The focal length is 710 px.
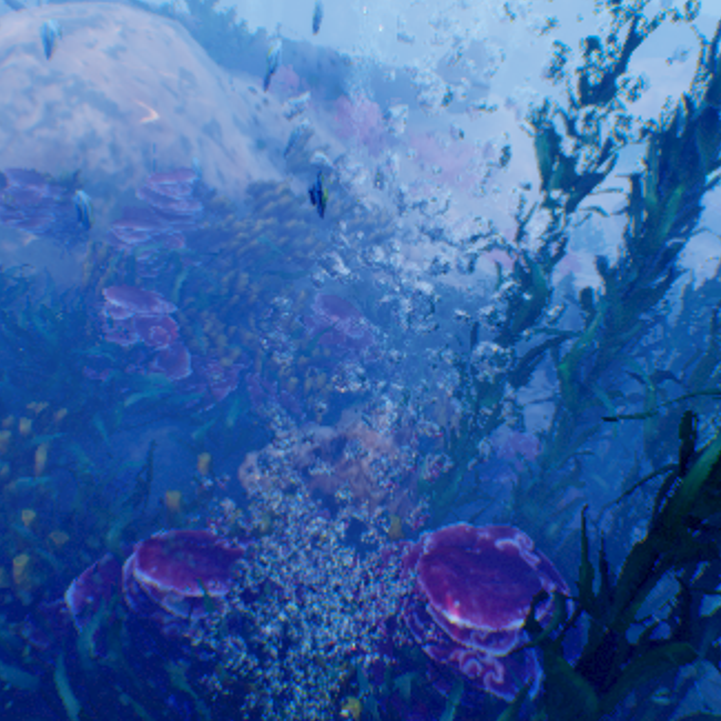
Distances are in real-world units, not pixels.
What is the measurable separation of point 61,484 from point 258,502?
7.58 ft

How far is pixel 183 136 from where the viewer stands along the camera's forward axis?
11573mm

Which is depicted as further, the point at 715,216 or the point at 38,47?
the point at 715,216

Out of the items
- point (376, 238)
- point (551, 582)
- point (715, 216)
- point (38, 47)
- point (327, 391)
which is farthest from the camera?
point (715, 216)

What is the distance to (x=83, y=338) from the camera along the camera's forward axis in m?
9.29

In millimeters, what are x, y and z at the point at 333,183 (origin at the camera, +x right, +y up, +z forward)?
(-511, 3516, 13669)

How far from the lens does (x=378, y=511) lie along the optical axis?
7914 millimetres

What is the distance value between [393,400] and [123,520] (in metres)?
4.68

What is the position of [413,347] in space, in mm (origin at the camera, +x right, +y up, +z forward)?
(881, 264, 11632)

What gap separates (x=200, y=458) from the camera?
7806mm

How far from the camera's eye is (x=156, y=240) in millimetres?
10575

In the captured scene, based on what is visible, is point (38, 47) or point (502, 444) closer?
point (502, 444)

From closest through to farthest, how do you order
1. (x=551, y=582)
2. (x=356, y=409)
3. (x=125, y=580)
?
(x=551, y=582)
(x=125, y=580)
(x=356, y=409)

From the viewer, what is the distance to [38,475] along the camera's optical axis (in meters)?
7.26

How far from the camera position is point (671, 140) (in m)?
5.11

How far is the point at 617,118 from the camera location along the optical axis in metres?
5.19

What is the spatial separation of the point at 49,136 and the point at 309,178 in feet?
16.3

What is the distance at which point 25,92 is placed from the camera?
1082 centimetres

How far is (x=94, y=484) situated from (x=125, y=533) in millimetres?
927

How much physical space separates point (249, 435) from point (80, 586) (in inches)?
127

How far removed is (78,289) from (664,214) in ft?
26.8

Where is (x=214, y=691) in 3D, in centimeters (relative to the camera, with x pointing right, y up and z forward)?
(-106, -238, 536)

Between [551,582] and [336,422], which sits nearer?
[551,582]
